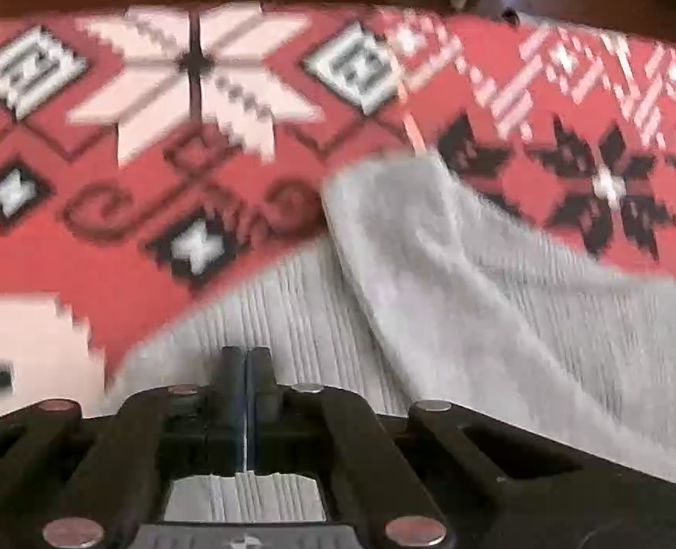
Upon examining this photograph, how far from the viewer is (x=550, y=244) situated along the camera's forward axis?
0.198 metres

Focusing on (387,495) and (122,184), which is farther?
(122,184)

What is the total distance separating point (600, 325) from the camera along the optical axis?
0.639 feet

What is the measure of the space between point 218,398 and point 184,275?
7.6 centimetres

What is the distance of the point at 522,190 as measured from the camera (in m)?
0.216

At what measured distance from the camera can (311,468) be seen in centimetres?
10.2

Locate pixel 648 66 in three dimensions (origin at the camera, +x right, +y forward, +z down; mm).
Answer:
(166, 259, -102)

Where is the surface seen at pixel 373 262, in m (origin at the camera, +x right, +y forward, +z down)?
(0.011, 0.179, -0.004)

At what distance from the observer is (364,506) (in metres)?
0.068

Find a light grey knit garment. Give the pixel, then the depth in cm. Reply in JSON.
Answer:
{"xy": [560, 324], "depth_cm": 19.1}

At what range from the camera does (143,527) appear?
6.0cm

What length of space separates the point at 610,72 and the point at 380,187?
6.13 inches

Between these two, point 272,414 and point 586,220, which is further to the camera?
point 586,220

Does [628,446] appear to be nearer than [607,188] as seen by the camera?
Yes

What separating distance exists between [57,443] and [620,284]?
0.194 meters

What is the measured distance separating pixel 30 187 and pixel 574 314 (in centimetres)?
19.2

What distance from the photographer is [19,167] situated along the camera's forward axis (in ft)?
0.575

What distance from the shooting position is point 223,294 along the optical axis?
172 mm
